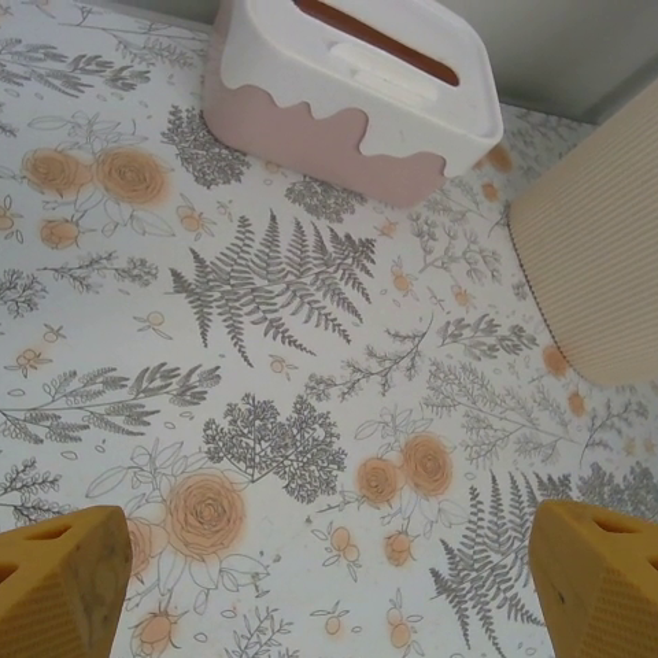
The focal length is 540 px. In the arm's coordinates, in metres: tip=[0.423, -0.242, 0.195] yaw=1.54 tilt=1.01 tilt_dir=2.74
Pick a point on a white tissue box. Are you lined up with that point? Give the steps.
White tissue box: pixel (352, 96)
Spot straight below the gripper: (125, 571)
Error right in the picture ≈ 0.073 m
Error up in the picture ≈ 0.247 m
Picture right, in the arm's axes = (cos(yaw), sin(yaw)) = (cos(1.54), sin(1.54)) = (0.031, 1.000)
Picture up, in the arm's axes = (-sin(yaw), cos(yaw)) = (-1.000, 0.031)
Move = error right × picture right + error up × picture up = 0.073 × (0.031, 1.000) + 0.247 × (-1.000, 0.031) = (-0.245, 0.081) m
Target = tip + move = (0.423, -0.242) + (-0.245, 0.081) = (0.178, -0.161) m
Length of the move = √((-0.245)² + 0.081²) = 0.258 m
Lined up (within 0.02 m)? 0.258 ≥ 0.02, so no
